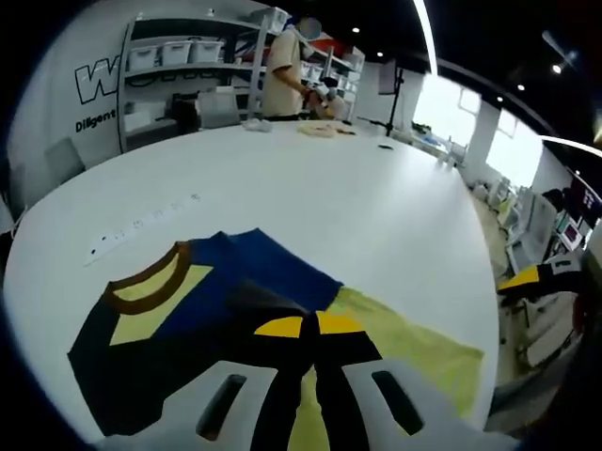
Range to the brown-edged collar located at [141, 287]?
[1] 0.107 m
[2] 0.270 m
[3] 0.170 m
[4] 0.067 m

3

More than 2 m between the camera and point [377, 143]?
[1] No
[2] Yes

1

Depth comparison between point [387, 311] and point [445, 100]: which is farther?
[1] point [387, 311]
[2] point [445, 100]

2

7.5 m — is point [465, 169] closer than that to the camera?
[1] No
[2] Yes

2

